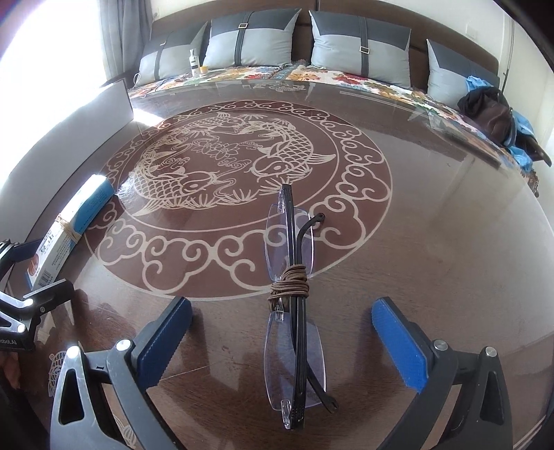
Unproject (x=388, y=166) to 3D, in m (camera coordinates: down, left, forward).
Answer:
(-0.073, -0.111, 0.191)

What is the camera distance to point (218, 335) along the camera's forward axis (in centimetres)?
10.2

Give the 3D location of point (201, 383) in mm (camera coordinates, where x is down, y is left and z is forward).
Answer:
(75, 41, 86)

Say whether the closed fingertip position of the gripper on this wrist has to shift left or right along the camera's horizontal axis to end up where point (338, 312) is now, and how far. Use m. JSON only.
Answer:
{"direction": "right", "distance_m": 0.031}

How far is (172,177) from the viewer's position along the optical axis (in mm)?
181

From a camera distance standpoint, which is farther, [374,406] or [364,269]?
[364,269]

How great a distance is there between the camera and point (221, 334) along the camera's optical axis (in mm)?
102

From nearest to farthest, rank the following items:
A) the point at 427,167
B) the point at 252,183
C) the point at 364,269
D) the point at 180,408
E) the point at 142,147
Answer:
the point at 180,408
the point at 364,269
the point at 252,183
the point at 427,167
the point at 142,147

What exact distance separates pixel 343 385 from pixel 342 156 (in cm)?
19.4

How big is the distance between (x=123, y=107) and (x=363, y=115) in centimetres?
44.2

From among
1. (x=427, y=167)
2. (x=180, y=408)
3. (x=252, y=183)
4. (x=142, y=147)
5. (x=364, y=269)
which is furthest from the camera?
(x=142, y=147)

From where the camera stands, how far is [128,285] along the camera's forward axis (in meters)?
0.116

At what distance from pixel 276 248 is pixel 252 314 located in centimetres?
4.4

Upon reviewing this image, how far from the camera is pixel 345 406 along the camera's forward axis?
0.258ft

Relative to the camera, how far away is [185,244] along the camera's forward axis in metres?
0.136

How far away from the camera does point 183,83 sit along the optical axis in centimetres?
75.1

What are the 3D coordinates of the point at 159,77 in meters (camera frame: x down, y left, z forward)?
(-1.075, 0.813, 0.943)

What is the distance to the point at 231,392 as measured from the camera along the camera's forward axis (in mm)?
84

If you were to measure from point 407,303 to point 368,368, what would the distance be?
4.7 cm

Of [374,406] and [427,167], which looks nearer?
[374,406]

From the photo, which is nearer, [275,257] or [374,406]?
[374,406]

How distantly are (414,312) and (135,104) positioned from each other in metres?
0.713

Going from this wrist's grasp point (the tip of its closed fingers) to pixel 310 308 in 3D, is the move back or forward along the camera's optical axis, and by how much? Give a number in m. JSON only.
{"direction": "back", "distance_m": 0.018}

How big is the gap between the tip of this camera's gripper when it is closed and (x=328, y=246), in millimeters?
43

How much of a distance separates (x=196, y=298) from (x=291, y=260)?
6.1 cm

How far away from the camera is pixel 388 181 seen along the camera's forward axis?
0.578 feet

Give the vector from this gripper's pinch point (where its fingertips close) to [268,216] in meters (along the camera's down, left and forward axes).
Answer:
(-0.051, 0.009, 0.021)
